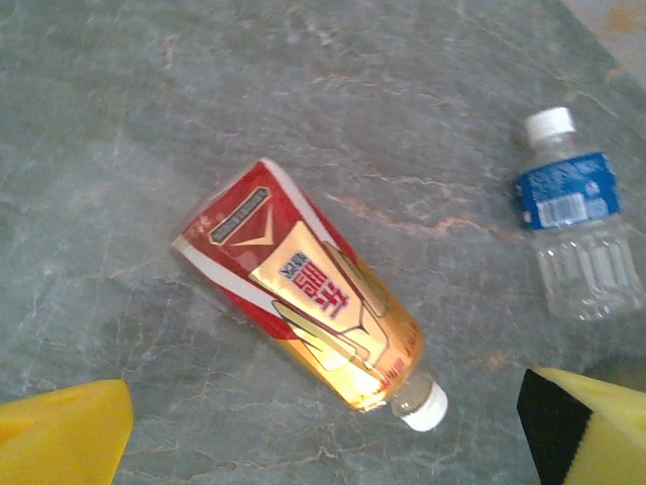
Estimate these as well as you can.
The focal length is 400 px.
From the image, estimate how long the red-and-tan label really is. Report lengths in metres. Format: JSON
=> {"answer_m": 0.131}
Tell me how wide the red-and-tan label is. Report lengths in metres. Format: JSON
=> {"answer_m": 0.061}
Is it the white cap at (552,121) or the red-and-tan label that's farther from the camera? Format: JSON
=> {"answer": "white cap"}
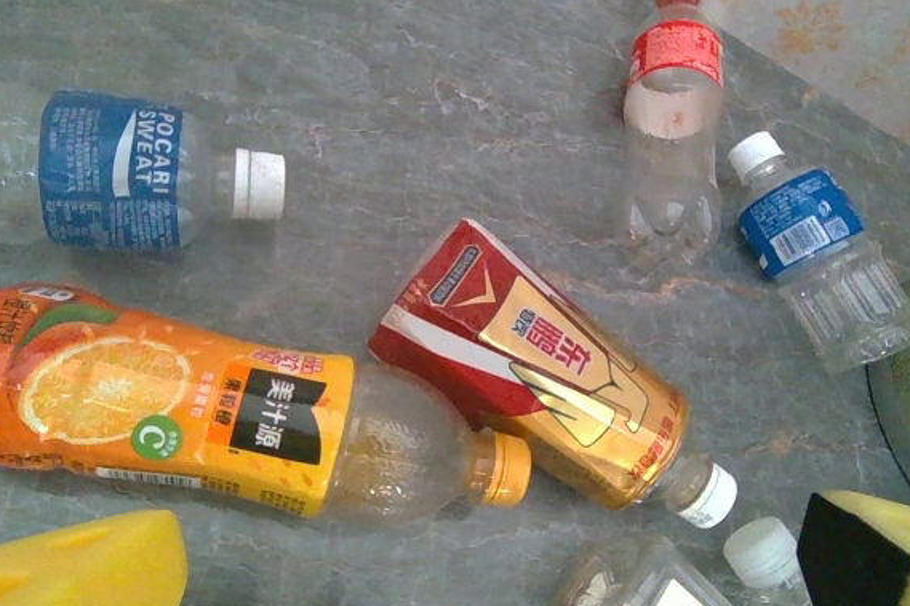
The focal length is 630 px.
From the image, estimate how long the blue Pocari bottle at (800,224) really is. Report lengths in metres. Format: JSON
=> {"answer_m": 0.159}
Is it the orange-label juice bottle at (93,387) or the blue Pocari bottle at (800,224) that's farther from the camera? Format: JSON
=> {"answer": "blue Pocari bottle"}
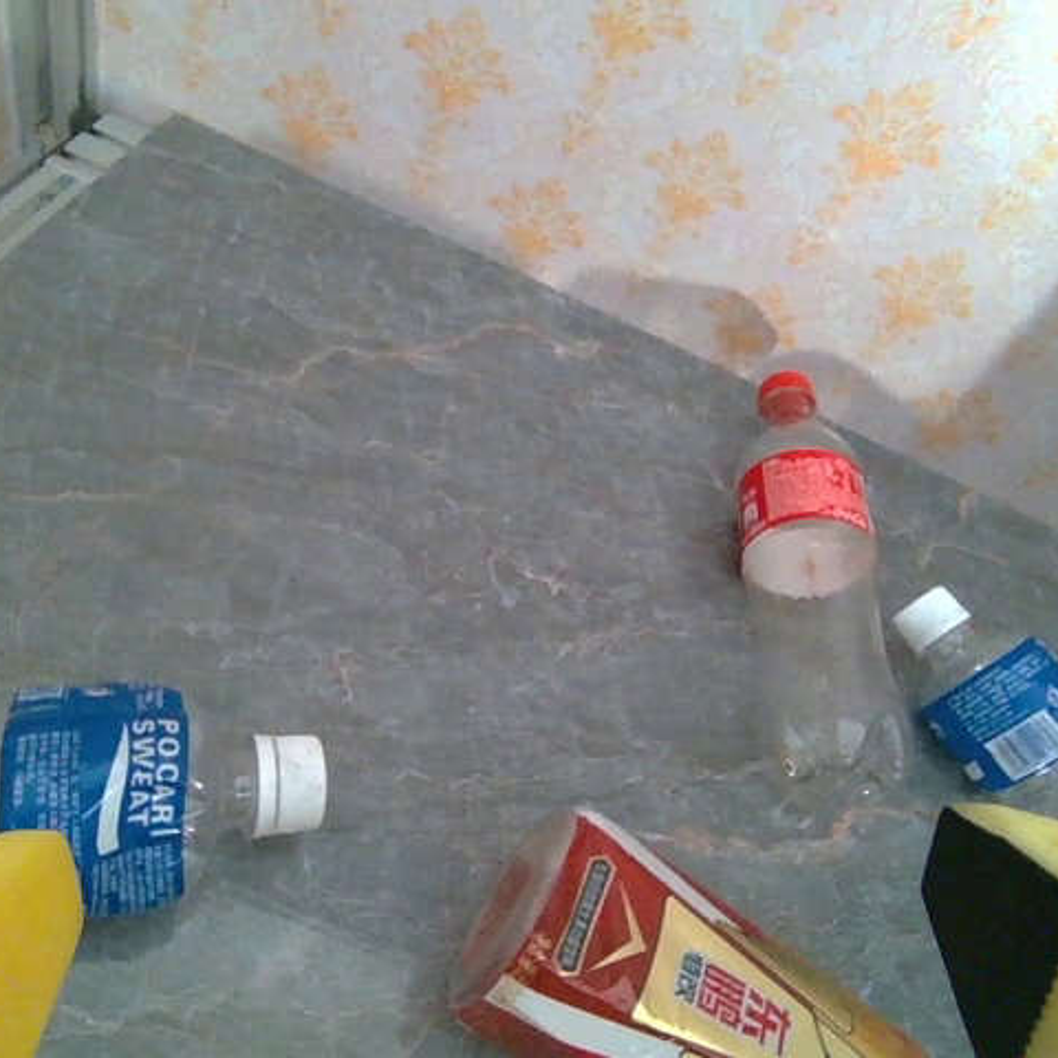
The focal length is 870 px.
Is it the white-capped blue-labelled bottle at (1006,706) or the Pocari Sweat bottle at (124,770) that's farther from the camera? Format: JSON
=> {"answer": "white-capped blue-labelled bottle"}
